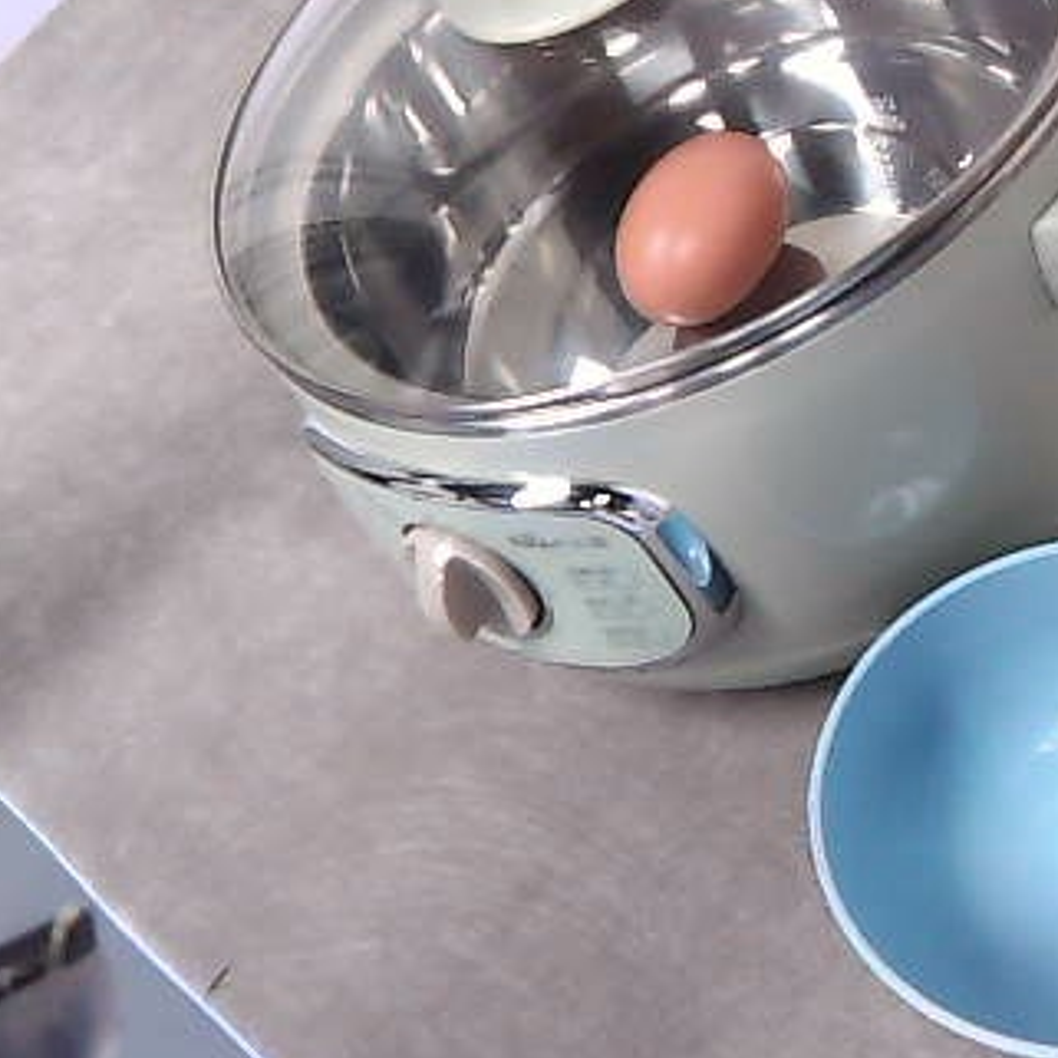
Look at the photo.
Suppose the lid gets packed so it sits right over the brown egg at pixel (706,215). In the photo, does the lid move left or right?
right
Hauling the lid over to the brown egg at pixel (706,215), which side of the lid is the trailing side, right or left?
left
